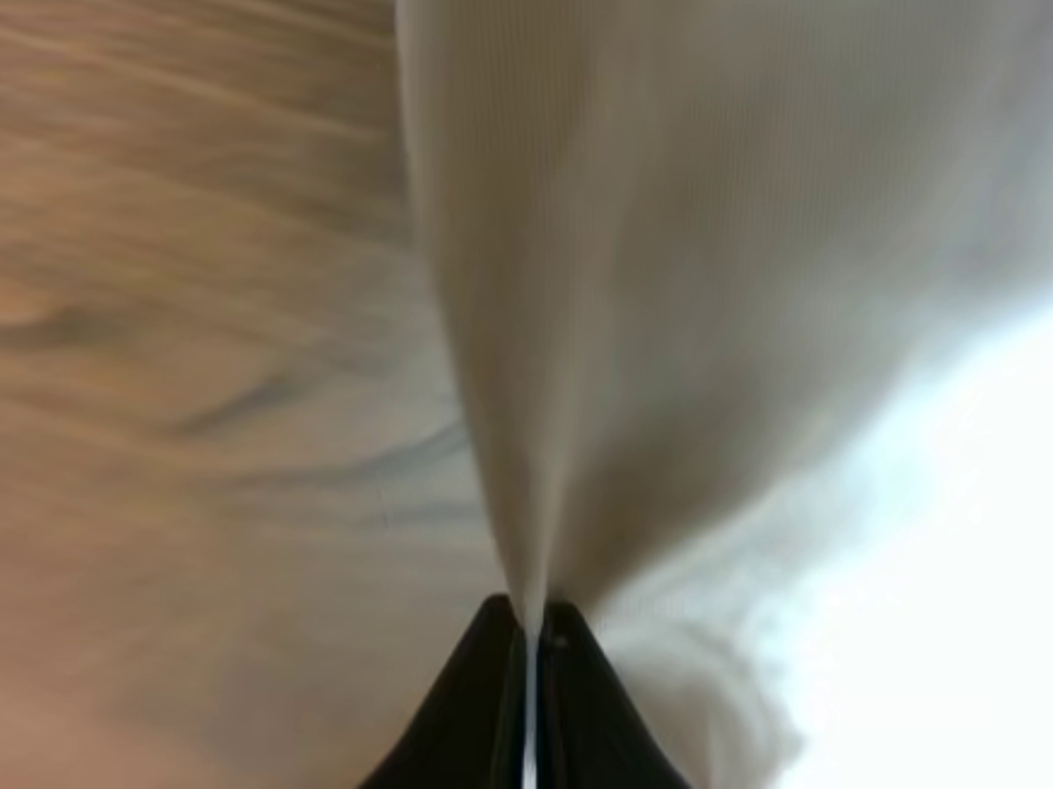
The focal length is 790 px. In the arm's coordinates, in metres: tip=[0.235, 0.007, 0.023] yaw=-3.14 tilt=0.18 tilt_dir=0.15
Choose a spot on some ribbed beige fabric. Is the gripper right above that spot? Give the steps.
Ribbed beige fabric: at (800, 138)
Going straight down, the gripper lands at: (564, 469)
Error right in the image ≈ 0.028 m
Error up in the image ≈ 0.053 m
Image right, in the arm's axes = (cos(yaw), sin(yaw)) = (cos(-3.14), sin(-3.14)) = (-1.000, -0.002)
Image up, in the arm's axes = (-sin(yaw), cos(yaw)) = (0.002, -1.000)
Move = error right × image right + error up × image up = 0.028 × (-1.000, -0.002) + 0.053 × (0.002, -1.000) = (-0.028, -0.053) m
New position = tip + move = (0.235, 0.007) + (-0.028, -0.053) = (0.207, -0.046) m
Length of the move = √((-0.028)² + (-0.053)²) = 0.060 m
Lined up (within 0.02 m)? 0.060 ≥ 0.02, so no
